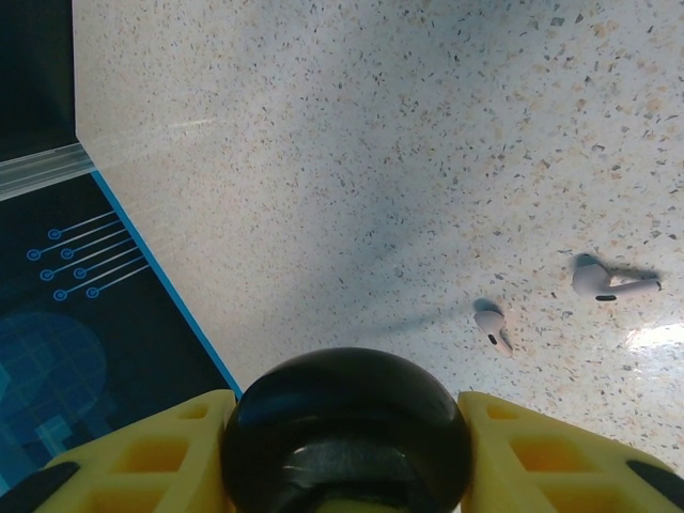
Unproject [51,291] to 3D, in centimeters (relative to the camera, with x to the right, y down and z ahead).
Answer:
(-44.6, 4.6, 63.3)

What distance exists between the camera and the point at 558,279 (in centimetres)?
20.8

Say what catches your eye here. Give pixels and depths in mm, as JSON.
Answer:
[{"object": "round black charging case", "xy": [347, 429], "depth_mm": 68}]

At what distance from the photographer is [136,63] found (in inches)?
16.07

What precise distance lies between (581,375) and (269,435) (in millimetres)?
211

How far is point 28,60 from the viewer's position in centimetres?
49.1

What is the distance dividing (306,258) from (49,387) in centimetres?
49.5

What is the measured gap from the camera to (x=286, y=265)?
1.257 ft

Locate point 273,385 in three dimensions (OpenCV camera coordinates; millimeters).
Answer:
(-12, 22, 73)

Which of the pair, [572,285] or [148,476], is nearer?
[148,476]

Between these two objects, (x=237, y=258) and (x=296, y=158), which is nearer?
(x=296, y=158)

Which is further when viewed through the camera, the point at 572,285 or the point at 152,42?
the point at 152,42

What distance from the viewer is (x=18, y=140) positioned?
604 mm

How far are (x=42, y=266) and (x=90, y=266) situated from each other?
6.4 cm

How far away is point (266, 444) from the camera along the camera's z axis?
2.72 inches

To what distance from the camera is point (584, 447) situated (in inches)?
2.64

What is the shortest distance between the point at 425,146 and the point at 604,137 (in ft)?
0.281

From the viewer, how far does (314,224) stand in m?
0.327
